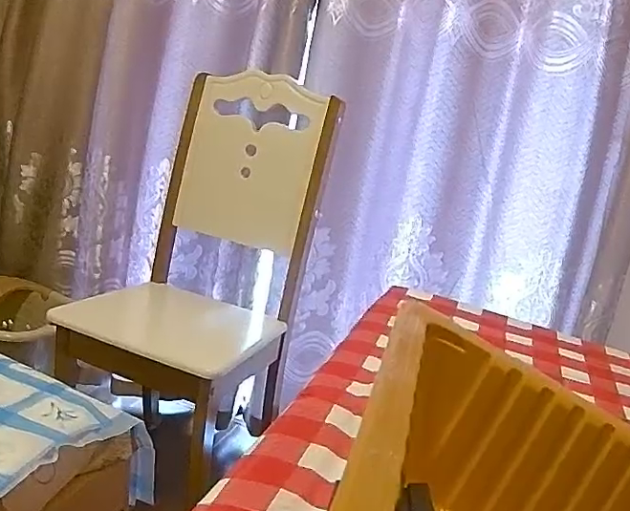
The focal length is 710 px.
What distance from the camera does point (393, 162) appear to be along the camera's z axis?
160.1 centimetres

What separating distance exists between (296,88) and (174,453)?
82.8cm

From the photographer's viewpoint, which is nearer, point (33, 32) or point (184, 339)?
point (184, 339)

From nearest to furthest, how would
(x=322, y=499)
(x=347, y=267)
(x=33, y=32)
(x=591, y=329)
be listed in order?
(x=322, y=499)
(x=591, y=329)
(x=347, y=267)
(x=33, y=32)

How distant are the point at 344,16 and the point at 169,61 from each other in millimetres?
447

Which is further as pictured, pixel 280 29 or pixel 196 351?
pixel 280 29

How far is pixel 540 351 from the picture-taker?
646mm

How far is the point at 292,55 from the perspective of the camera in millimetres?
1617

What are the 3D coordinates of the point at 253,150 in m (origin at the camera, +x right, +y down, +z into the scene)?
(-0.139, -0.238, 1.600)

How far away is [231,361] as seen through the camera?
4.566 ft

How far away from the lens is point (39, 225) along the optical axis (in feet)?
6.443

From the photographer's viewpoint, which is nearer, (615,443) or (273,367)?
(615,443)

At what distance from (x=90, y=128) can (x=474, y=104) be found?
98.7cm

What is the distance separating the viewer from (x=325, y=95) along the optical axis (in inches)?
61.01

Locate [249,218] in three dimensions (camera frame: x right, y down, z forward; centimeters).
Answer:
(-14.6, -8.5, 160.2)

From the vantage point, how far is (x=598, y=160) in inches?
57.92

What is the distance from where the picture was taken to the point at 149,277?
68.43 inches

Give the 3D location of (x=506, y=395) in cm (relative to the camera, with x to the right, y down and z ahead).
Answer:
(7.4, 5.4, 26.6)

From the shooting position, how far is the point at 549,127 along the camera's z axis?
150.0cm

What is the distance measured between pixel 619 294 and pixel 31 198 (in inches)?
62.56

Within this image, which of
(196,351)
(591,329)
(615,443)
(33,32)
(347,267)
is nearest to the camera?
(615,443)

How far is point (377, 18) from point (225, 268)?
2.253 feet

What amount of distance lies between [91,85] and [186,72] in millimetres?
303
